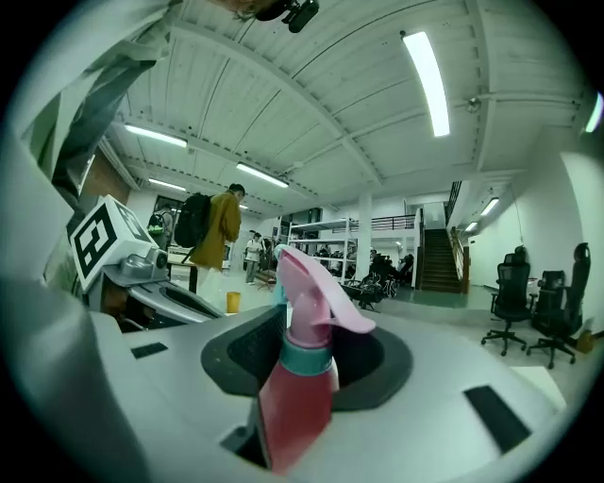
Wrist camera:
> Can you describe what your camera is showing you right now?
I see a spray bottle close up in front of me, held near the gripper, in a large indoor space with long ceiling lights. Farther back there are a few people, white shelving, and a staircase. Some office chairs stand on the right.
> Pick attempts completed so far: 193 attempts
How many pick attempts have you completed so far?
I have completed 193 pick attempts so far.
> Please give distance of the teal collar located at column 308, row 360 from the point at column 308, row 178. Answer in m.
3.55m
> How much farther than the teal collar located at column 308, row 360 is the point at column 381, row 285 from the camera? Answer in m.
2.15m
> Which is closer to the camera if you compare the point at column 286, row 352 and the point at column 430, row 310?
The point at column 286, row 352
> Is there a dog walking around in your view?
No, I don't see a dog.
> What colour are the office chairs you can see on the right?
The office chairs are black.
